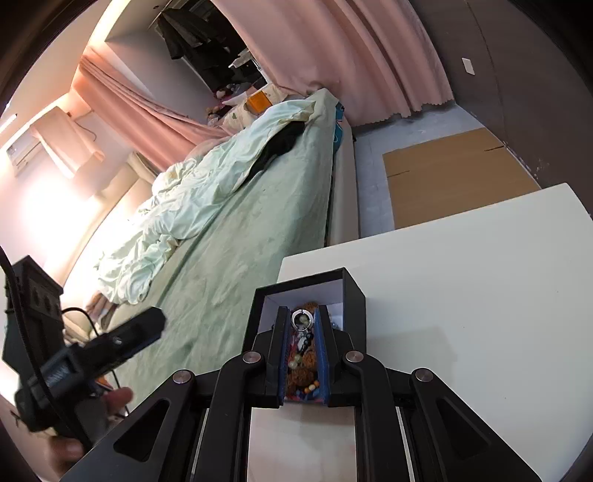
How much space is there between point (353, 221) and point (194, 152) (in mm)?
1382

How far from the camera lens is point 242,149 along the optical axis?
72.0cm

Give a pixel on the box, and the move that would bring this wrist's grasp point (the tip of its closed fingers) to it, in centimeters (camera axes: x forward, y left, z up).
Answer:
(352, 289), offset (6.5, -4.5, 0.7)

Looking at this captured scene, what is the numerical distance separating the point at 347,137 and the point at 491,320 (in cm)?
119.7

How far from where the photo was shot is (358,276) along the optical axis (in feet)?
0.831

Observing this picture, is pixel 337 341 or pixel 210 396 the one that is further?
pixel 337 341

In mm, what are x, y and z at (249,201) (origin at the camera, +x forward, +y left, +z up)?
(575, 132, 140)

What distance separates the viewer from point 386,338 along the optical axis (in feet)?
0.630

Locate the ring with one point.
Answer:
(300, 319)

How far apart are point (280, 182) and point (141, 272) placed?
65.8cm

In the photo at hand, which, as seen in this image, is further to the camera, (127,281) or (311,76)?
(311,76)

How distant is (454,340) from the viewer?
0.500ft

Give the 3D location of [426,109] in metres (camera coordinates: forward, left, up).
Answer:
(1.197, -0.899, 1.043)

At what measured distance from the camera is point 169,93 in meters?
1.459

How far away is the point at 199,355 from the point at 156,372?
0.525 feet

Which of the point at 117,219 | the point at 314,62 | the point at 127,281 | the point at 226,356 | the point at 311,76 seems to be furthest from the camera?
the point at 117,219

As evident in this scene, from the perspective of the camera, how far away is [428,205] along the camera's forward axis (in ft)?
2.558

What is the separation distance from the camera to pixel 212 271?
0.457m

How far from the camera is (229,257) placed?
1.480 ft
